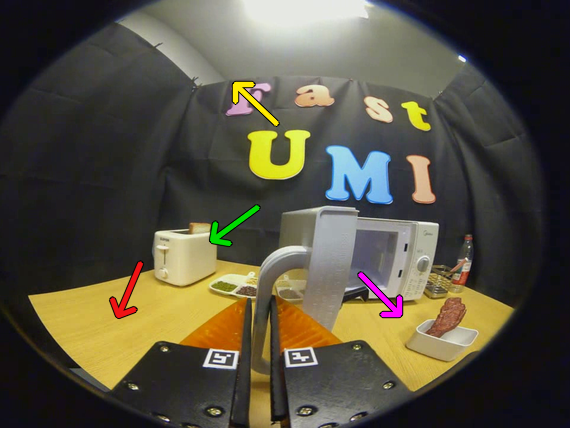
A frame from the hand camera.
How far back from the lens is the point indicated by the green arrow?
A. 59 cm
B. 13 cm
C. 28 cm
A
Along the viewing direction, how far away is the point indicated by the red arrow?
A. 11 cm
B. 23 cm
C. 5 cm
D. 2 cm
B
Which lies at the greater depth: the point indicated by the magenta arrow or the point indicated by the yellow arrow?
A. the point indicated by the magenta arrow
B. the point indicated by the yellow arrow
B
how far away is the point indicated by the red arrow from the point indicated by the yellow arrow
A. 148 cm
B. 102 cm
A
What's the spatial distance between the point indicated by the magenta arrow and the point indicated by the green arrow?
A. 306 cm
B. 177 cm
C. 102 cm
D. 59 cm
D
